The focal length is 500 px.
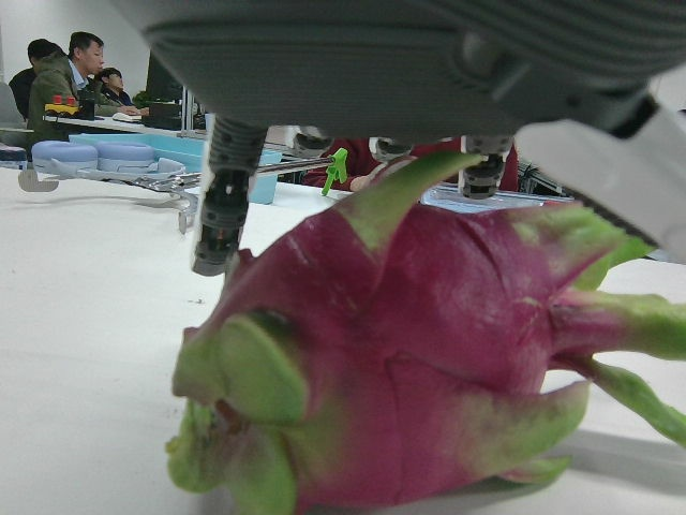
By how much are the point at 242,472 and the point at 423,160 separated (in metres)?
0.097

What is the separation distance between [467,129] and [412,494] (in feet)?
0.306

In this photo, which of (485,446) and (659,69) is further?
(485,446)

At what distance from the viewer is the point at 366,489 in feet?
0.411

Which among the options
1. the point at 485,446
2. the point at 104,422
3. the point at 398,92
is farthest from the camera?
the point at 104,422

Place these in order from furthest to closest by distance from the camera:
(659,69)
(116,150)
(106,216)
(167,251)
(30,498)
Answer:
(116,150) → (106,216) → (167,251) → (30,498) → (659,69)

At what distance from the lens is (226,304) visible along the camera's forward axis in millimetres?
135

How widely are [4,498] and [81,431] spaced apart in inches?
1.38

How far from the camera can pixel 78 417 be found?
194 millimetres

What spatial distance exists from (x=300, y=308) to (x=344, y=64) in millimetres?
66

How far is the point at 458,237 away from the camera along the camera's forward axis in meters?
0.146

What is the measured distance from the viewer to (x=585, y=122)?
0.248 feet

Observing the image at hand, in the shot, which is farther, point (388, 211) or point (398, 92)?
point (388, 211)

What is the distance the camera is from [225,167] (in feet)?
0.455

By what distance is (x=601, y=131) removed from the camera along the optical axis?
7.6 centimetres

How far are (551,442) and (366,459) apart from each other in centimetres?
5.0

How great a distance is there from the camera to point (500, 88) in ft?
0.250

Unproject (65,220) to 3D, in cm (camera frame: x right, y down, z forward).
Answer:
(-25.5, -3.2, 45.2)

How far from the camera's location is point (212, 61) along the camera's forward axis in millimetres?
82

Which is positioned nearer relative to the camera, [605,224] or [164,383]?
[605,224]

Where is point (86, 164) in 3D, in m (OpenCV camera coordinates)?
(-0.374, -0.131, 0.716)

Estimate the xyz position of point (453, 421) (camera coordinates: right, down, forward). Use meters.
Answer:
(0.028, 0.042, 0.125)

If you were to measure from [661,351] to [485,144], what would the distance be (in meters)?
0.097
